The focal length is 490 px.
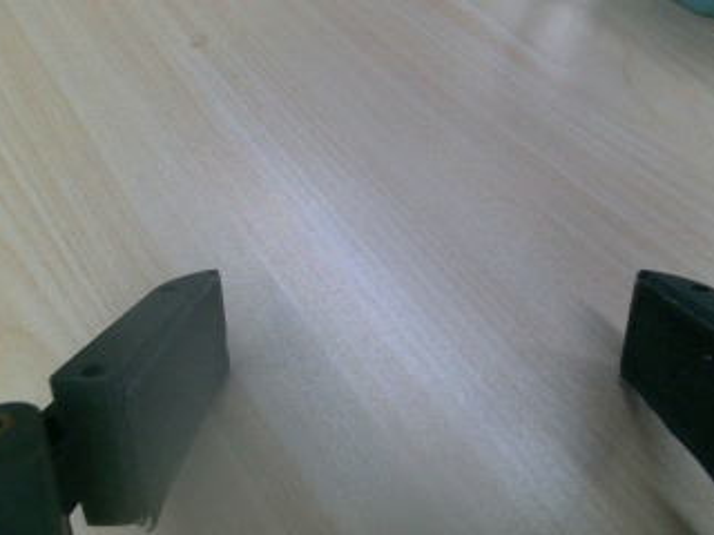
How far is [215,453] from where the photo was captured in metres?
0.10

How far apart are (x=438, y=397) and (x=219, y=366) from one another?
0.149 feet

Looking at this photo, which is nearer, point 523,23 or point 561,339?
point 561,339

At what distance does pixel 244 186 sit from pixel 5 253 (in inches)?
2.34

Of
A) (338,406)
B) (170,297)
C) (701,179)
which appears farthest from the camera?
(701,179)

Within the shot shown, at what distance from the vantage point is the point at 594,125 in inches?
5.16

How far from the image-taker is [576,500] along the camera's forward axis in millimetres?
89

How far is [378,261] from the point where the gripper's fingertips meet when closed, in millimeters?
12

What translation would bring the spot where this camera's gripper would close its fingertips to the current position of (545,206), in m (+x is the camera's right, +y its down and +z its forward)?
(0.033, -0.022, 0.008)

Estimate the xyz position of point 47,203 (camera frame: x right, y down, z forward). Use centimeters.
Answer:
(-8.0, -1.6, 12.8)

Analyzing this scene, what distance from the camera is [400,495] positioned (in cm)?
9.1

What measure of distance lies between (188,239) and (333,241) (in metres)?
0.04

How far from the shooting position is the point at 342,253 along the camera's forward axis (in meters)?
0.12

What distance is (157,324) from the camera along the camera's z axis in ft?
0.23

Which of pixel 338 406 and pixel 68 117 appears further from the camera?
pixel 68 117

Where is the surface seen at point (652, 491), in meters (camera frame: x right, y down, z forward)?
(0.056, 0.043, 0.088)

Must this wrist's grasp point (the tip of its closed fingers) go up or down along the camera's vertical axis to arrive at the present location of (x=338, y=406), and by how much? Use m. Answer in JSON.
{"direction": "down", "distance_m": 0.022}

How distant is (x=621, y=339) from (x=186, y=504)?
9.5cm

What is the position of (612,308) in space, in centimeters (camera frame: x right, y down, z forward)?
(5.8, 0.9, 10.6)

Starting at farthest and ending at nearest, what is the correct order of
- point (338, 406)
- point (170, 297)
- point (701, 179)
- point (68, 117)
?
point (68, 117), point (701, 179), point (338, 406), point (170, 297)

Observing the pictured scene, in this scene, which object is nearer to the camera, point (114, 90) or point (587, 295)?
point (587, 295)

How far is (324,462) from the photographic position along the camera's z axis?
0.311 feet

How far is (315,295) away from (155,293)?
0.127 ft

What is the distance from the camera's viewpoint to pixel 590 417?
0.313 ft

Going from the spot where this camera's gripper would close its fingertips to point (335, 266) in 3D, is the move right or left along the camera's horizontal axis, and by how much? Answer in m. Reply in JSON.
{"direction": "left", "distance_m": 0.019}

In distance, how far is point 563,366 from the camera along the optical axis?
0.10 meters

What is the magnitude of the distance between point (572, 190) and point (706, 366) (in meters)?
0.06
